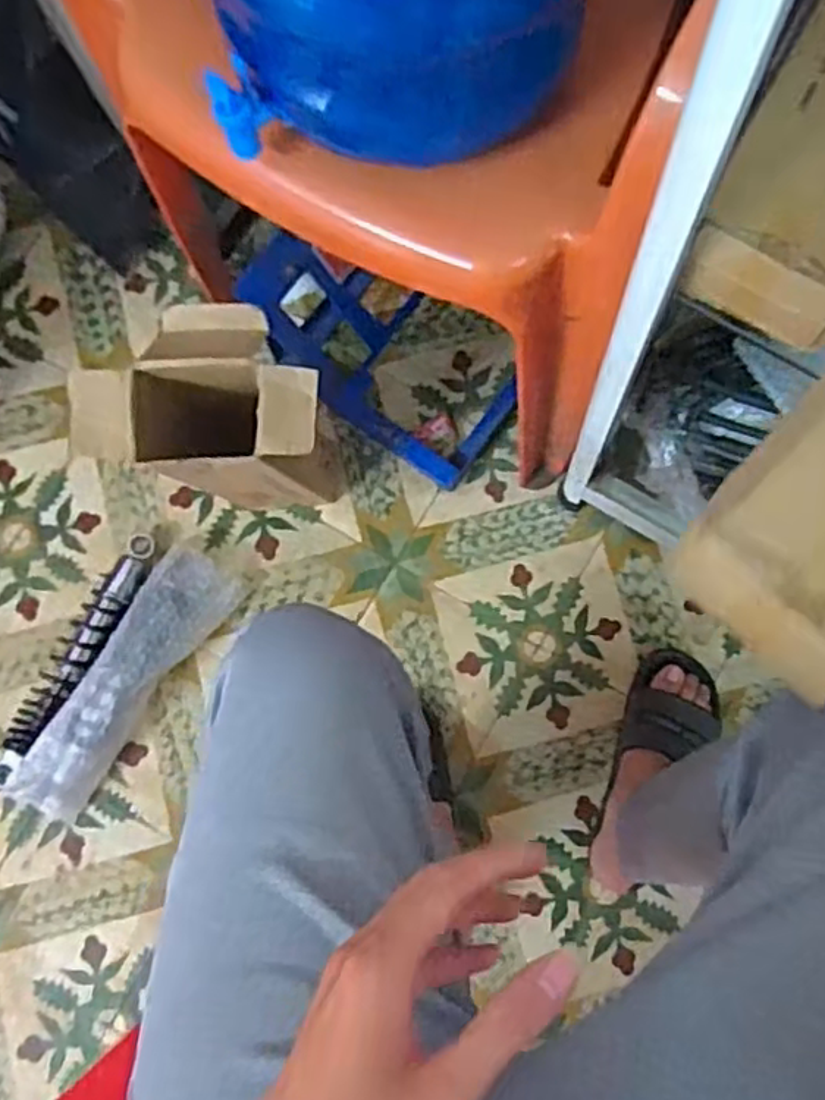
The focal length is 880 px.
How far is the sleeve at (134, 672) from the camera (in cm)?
98.1
